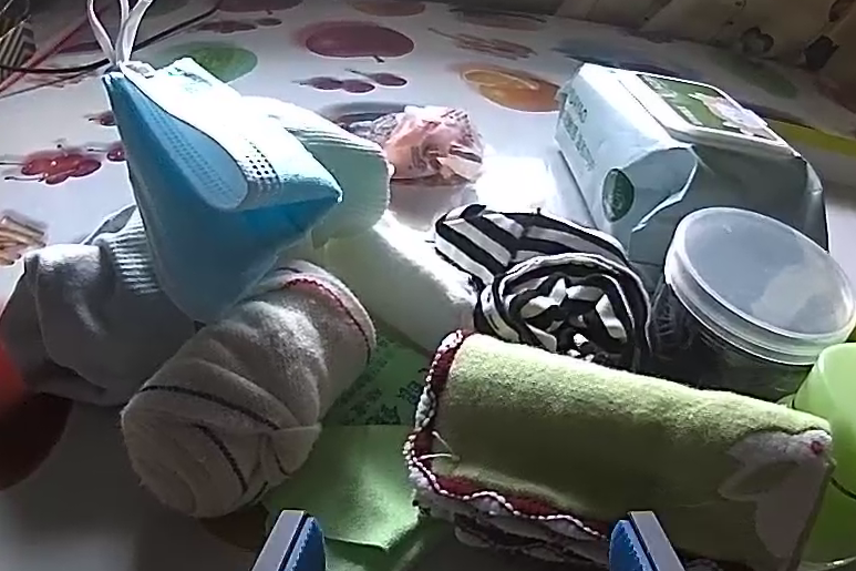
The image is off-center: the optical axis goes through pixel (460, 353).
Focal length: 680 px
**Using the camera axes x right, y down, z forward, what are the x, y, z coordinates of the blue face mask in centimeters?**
-5.6, -4.0, 15.5

